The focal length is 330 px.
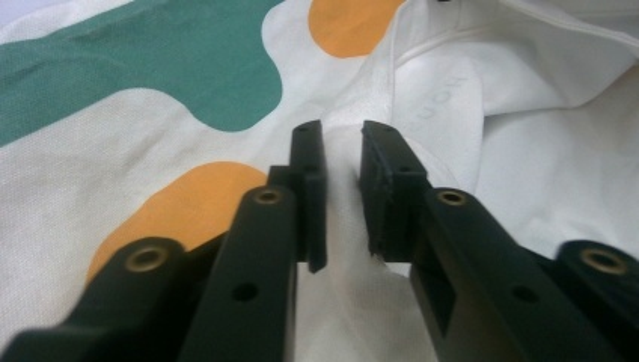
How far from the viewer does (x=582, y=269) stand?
6.2 cm

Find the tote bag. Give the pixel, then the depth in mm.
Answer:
[151, 136], 149 mm

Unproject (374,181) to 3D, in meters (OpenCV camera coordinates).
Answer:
(0.016, 0.000, 0.096)

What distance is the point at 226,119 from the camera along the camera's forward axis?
0.167m

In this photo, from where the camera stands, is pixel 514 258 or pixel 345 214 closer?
pixel 514 258

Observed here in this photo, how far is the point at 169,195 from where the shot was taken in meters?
0.143

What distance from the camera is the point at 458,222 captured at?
71 mm

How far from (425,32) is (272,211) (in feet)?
0.567

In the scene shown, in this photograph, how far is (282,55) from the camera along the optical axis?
0.194m

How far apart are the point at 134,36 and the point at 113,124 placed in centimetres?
4.5

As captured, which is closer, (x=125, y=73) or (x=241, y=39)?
(x=125, y=73)

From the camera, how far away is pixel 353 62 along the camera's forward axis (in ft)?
0.692

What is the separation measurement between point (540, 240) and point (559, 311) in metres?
0.172

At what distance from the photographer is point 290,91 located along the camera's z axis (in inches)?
7.30

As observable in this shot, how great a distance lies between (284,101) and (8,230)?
0.128 meters

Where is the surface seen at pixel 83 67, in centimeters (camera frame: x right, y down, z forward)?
(-10.1, -4.9, 13.9)

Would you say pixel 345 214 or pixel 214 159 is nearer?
pixel 345 214

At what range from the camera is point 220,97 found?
170mm
